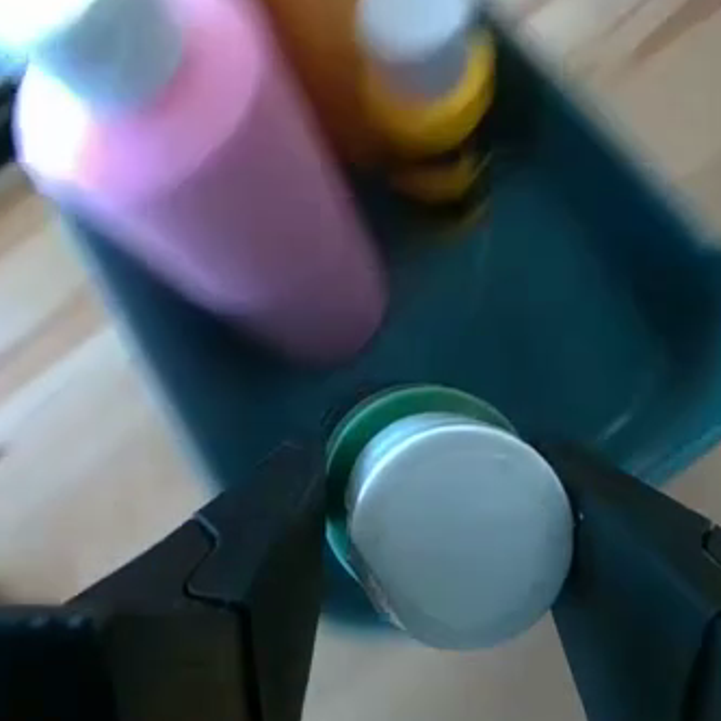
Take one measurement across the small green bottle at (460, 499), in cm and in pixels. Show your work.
Actual size ~ 2.6 cm
Opposite edges: (363, 592), (522, 441)
Size in pixels = sqrt((522 - 363)**2 + (592 - 441)**2) = 219 px
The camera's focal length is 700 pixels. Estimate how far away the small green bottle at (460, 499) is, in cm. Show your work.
Distance from the camera = focal length * actual size / size in pixels = 700 * 2.6 / 219 = 8.3 cm
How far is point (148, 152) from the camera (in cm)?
12.0
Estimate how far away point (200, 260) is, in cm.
14.9
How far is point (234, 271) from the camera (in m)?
0.16
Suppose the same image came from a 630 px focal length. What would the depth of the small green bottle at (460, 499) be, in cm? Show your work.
Distance from the camera = focal length * actual size / size in pixels = 630 * 2.6 / 219 = 7.5 cm
